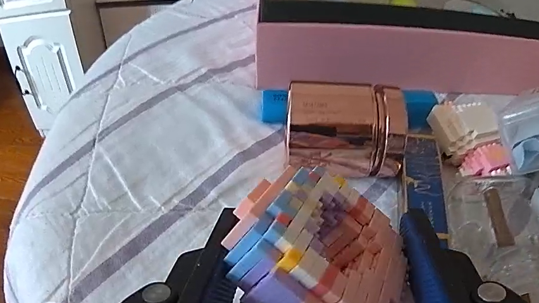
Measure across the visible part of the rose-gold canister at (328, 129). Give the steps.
Real size ≈ 5.1 cm
Edges: (286, 127), (406, 133)
Size in pixels = √((406 − 286)² + (133 − 127)²) = 120 px
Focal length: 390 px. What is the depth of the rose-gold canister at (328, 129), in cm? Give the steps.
Depth = focal length × real size / size in pixels = 390 × 5.1 / 120 = 16.6 cm
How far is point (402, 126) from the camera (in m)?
0.167
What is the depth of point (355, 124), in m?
0.164
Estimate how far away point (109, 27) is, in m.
1.063
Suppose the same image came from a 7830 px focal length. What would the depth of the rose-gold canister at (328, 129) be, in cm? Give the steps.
Depth = focal length × real size / size in pixels = 7830 × 5.1 / 120 = 332.8 cm
